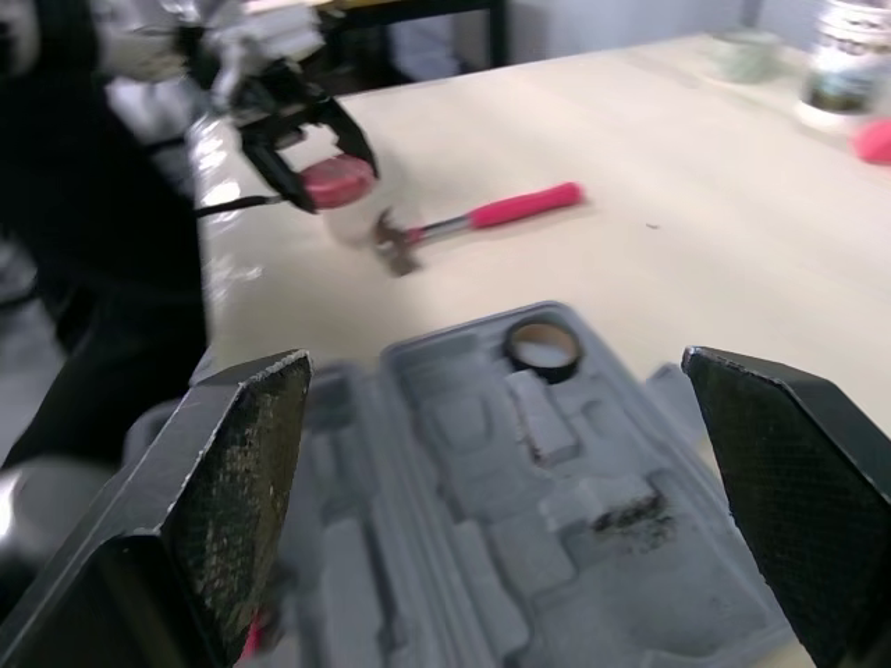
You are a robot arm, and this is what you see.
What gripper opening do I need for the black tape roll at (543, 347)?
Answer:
4.2 centimeters.
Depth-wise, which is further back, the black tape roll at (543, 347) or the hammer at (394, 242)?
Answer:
The hammer.
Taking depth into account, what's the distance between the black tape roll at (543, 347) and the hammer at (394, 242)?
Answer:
15.8 centimeters.
